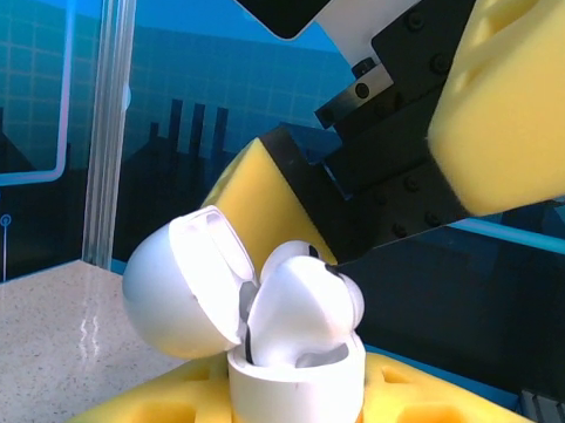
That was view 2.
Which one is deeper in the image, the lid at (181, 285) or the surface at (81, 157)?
the surface at (81, 157)
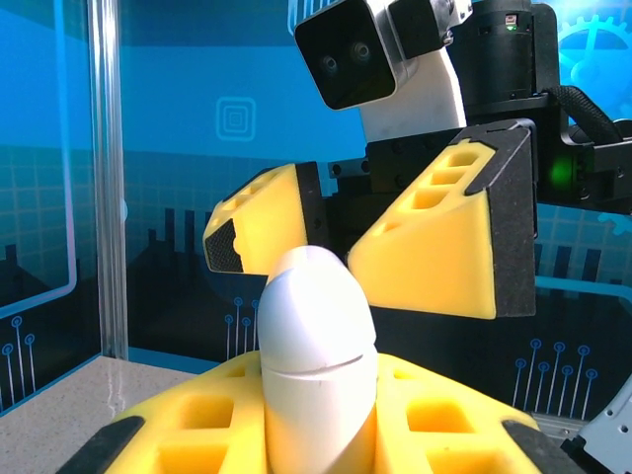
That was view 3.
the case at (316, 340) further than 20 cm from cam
no
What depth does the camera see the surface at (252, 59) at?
67 cm
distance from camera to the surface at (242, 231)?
16 cm
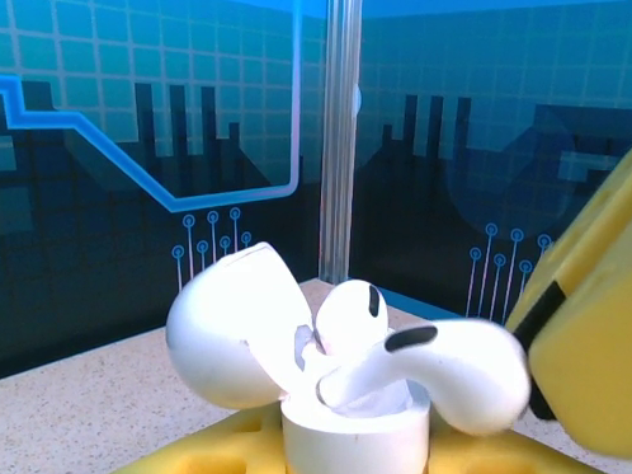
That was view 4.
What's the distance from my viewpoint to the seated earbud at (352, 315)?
9 cm
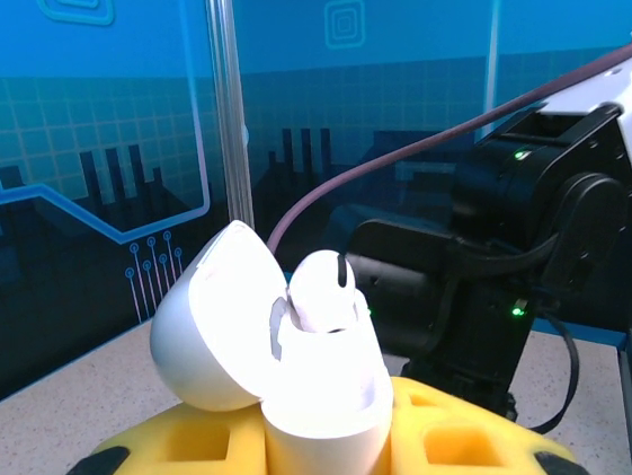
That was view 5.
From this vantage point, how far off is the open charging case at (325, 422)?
6 cm
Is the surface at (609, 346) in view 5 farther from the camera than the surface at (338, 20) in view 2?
yes
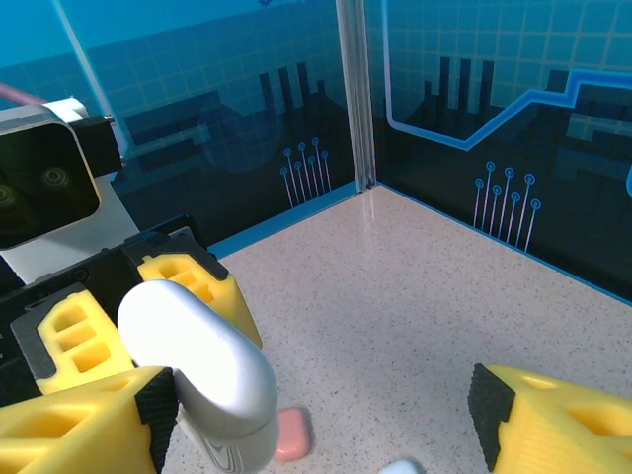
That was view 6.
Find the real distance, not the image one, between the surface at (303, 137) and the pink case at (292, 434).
62 cm
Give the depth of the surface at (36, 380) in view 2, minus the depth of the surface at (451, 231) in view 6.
-27 cm
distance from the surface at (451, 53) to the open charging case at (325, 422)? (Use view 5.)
72 cm
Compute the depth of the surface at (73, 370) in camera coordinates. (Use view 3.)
71 cm
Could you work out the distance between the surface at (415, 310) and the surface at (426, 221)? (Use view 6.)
25 cm
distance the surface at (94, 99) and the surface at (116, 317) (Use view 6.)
59 cm
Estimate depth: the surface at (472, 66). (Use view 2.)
7 cm
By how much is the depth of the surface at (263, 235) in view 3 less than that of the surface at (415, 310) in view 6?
43 cm
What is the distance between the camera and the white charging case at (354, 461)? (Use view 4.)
6 cm
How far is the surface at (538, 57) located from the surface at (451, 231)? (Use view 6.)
32 cm
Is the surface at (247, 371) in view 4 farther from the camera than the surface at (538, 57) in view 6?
no
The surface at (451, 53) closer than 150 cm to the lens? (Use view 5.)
yes
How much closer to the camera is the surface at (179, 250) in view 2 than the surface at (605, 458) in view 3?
26 cm
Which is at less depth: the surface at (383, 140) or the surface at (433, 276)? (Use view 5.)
the surface at (433, 276)
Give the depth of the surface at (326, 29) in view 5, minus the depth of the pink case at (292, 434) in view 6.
32 cm
